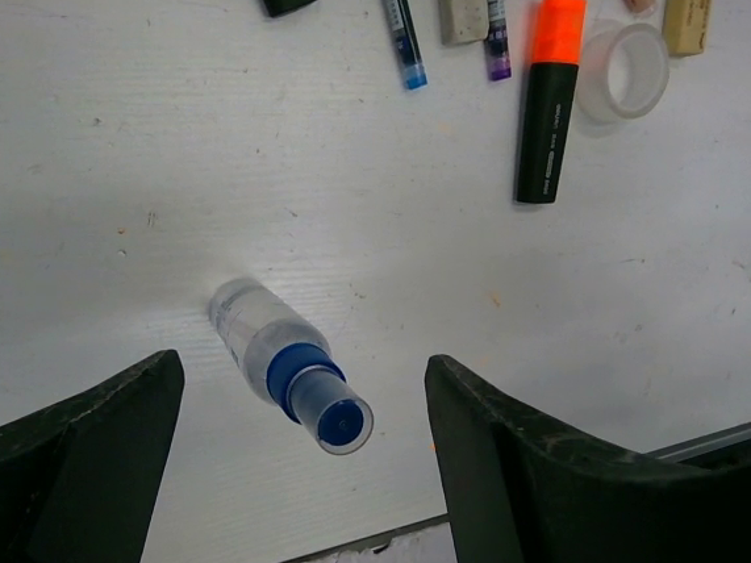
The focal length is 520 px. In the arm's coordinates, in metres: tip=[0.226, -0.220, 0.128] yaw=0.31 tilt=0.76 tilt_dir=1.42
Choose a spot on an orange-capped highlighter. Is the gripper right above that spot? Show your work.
Orange-capped highlighter: pixel (554, 71)
Going straight down, the gripper lands at: (272, 339)
Offset right in the picture ≈ 0.175 m
Offset up in the picture ≈ 0.111 m
Picture right, in the arm's axes = (cos(yaw), sin(yaw)) = (cos(0.31), sin(0.31)) = (0.952, 0.305)
Picture up, in the arm's axes = (-sin(yaw), cos(yaw)) = (-0.305, 0.952)
Move = offset right * picture right + offset up * picture up = 0.175 * (0.952, 0.305) + 0.111 * (-0.305, 0.952) = (0.133, 0.159) m
Goal = tip + move = (0.226, -0.220) + (0.133, 0.159) = (0.359, -0.061) m
Length of the move = sqrt(0.133^2 + 0.159^2) = 0.207 m
Lined up (within 0.02 m)? 0.207 >= 0.02, so no
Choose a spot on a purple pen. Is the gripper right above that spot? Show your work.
Purple pen: pixel (497, 34)
Going straight down, the gripper lands at: (272, 339)
Offset right in the picture ≈ 0.144 m
Offset up in the picture ≈ 0.127 m
Picture right, in the arm's axes = (cos(yaw), sin(yaw)) = (cos(0.31), sin(0.31)) = (0.952, 0.305)
Picture up, in the arm's axes = (-sin(yaw), cos(yaw)) = (-0.305, 0.952)
Move = offset right * picture right + offset up * picture up = 0.144 * (0.952, 0.305) + 0.127 * (-0.305, 0.952) = (0.098, 0.165) m
Goal = tip + move = (0.226, -0.220) + (0.098, 0.165) = (0.324, -0.055) m
Length of the move = sqrt(0.098^2 + 0.165^2) = 0.192 m
Lined up (within 0.02 m)? 0.192 >= 0.02, so no
